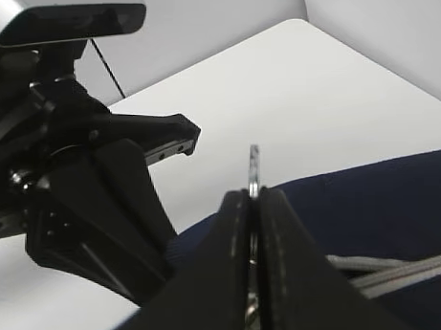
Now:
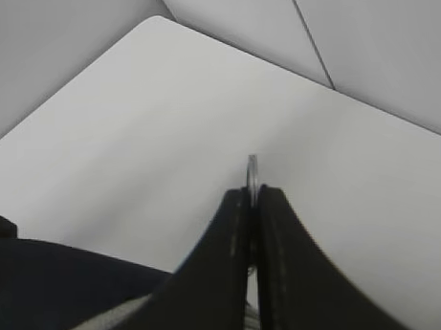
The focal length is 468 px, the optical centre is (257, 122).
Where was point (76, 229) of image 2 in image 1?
[232, 173]
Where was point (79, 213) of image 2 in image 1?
[234, 162]
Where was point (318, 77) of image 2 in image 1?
out of view
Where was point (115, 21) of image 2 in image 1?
[263, 13]
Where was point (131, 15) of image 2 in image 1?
[276, 12]
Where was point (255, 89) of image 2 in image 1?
[400, 103]
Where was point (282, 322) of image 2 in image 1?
on the gripper
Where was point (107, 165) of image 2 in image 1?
[257, 130]
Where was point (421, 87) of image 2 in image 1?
out of view
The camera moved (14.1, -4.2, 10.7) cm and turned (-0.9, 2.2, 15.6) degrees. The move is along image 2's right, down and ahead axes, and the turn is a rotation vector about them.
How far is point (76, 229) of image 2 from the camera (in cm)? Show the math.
Same point in image 1: (232, 173)
Lens distortion: small
Without the rotation = (232, 173) rotated by (0.9, -2.2, -15.6) degrees = (228, 173)
Disparity in x = 228 − 76 = 152 px
Pixels from centre = 228 − 257 = -29 px
Depth = (focal length × move right − pixels from centre × move ahead) ÷ disparity = (468 × 14.1 − (-29) × 10.7) ÷ 152 = (6598.8 − (-310.3)) ÷ 152 = 6909.1 ÷ 152 = 45.5 cm
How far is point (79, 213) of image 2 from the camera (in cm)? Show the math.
Same point in image 1: (234, 162)
Lens distortion: small
Without the rotation = (234, 162) rotated by (0.9, -2.2, -15.6) degrees = (227, 162)
Disparity in x = 227 − 79 = 148 px
Pixels from centre = 227 − 257 = -30 px
Depth = (focal length × move right − pixels from centre × move ahead) ÷ disparity = (468 × 14.1 − (-30) × 10.7) ÷ 148 = (6598.8 − (-321)) ÷ 148 = 6919.8 ÷ 148 = 46.8 cm
